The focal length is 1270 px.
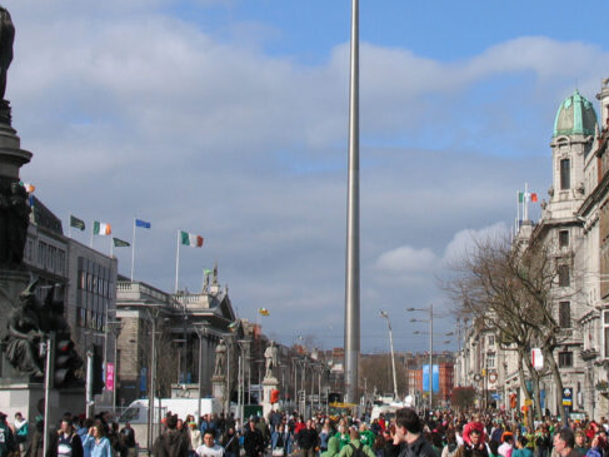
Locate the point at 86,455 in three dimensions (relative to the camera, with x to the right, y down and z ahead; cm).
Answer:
(-404, 422, 2392)

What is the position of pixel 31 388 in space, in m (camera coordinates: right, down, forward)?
(-6.34, 3.74, 30.06)

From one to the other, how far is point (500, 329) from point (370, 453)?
45956 millimetres

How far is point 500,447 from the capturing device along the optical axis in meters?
23.0

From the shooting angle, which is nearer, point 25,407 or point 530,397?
point 25,407

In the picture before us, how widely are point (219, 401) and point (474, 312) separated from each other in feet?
55.6

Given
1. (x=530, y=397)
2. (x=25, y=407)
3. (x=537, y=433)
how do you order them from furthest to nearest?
(x=530, y=397) → (x=537, y=433) → (x=25, y=407)

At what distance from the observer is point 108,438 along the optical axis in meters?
23.6

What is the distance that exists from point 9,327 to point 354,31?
110 ft

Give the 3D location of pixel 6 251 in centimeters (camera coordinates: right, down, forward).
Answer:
(-721, 55, 3132)

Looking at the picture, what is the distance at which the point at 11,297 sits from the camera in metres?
31.0

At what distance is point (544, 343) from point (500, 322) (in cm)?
768

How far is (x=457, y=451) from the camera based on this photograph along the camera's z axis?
20.9 metres

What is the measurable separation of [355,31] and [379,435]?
3090cm

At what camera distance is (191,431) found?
34363mm

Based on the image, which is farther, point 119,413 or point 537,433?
point 119,413

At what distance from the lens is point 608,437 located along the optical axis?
27586 mm

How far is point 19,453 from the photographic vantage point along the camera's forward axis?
94.2 ft

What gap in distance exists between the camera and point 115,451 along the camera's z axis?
1343 inches

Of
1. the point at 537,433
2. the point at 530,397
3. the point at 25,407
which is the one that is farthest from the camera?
the point at 530,397

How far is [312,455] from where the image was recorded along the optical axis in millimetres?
39848

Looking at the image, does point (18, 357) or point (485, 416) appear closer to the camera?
point (18, 357)

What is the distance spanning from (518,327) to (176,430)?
4721cm
